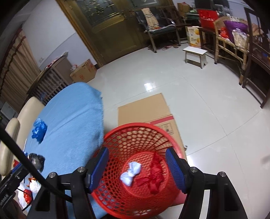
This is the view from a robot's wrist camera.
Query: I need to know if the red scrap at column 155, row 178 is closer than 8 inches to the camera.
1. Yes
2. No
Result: 2. No
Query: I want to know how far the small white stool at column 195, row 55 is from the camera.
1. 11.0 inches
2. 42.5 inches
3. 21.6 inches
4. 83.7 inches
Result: 2. 42.5 inches
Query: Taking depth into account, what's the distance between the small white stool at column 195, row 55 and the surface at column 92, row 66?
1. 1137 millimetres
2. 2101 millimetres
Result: 2. 2101 millimetres
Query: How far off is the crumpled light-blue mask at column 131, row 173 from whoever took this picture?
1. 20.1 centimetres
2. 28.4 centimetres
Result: 2. 28.4 centimetres
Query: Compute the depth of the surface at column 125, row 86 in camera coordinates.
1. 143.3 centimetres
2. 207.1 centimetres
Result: 1. 143.3 centimetres
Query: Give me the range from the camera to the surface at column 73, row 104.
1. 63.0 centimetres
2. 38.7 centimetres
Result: 2. 38.7 centimetres
